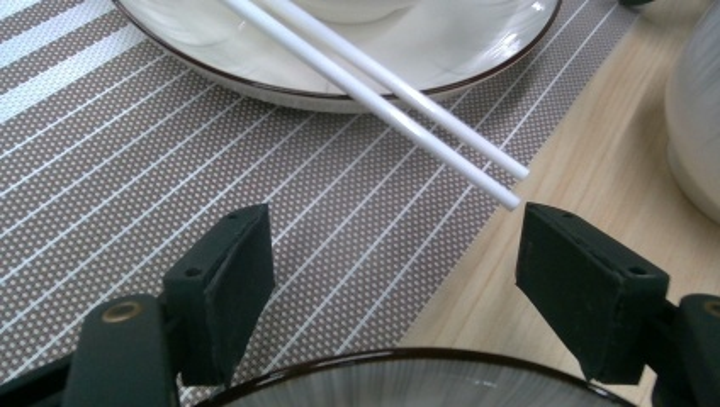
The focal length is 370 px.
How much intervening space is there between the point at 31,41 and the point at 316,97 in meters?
0.128

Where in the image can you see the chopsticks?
(405, 121)

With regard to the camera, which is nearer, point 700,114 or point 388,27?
point 700,114

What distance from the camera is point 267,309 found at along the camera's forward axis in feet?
0.370

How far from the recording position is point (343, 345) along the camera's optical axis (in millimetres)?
111

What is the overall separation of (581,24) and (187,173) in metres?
0.196

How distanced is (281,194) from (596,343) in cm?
9.9

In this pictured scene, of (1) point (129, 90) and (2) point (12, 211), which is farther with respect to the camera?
(1) point (129, 90)

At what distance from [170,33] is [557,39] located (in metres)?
0.170

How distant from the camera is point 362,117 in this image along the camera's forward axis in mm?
145

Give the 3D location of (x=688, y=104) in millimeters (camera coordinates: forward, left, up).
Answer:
(119, -106, 32)

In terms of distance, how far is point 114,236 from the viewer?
11.8 centimetres

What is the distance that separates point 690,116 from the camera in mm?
118

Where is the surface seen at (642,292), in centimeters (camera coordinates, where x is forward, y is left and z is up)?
(6.3, -4.9, -1.6)

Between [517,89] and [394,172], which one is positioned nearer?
[394,172]

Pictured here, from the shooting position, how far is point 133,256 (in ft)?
0.379

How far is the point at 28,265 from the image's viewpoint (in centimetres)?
11.1

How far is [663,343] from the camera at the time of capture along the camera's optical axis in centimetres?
6.2
